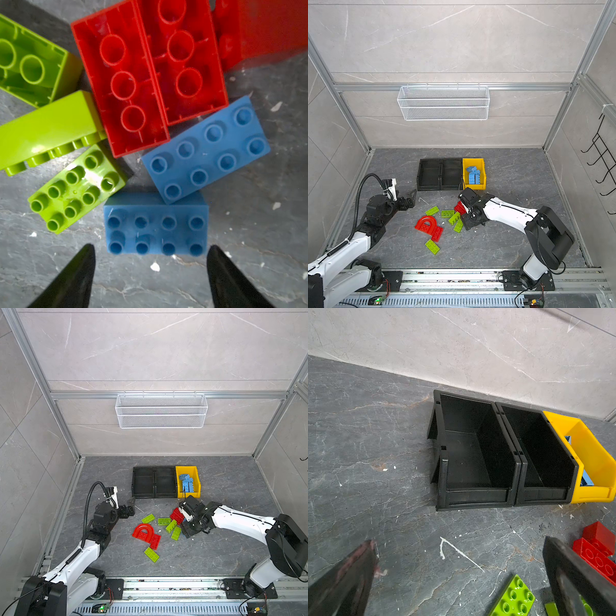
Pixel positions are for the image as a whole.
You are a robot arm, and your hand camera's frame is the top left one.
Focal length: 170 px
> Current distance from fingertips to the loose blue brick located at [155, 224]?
About 1.5 cm
